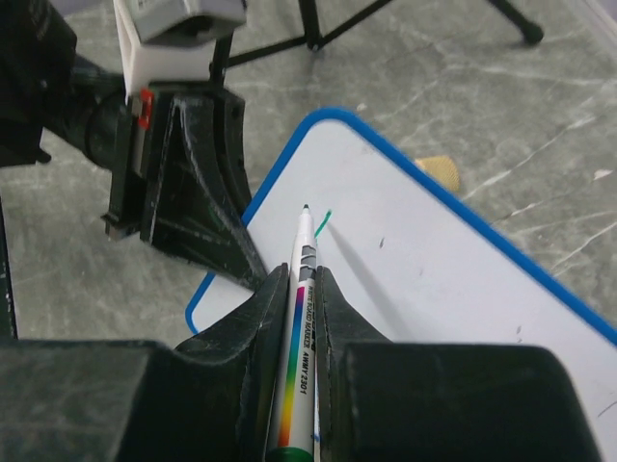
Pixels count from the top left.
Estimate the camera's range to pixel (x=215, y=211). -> 222 mm
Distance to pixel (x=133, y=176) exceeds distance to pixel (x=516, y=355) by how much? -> 183 mm
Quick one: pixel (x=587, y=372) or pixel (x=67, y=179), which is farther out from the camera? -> pixel (x=67, y=179)
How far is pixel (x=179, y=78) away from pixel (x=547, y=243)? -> 346 mm
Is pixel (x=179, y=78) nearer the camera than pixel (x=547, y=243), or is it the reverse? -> pixel (x=179, y=78)
